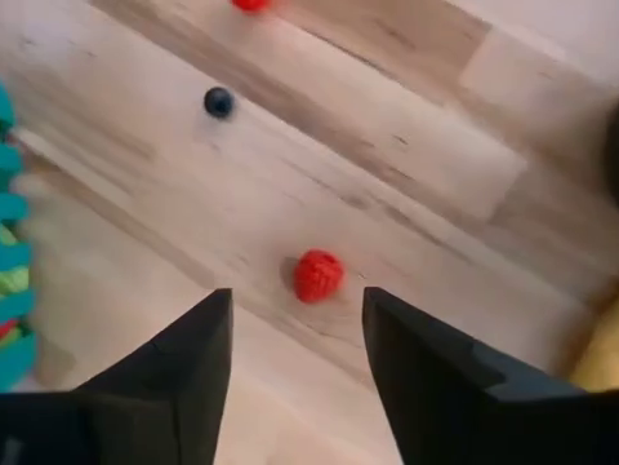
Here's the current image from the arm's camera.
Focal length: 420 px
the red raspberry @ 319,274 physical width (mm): 26
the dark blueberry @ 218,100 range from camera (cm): 21
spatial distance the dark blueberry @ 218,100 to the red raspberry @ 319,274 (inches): 4
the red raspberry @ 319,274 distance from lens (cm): 20
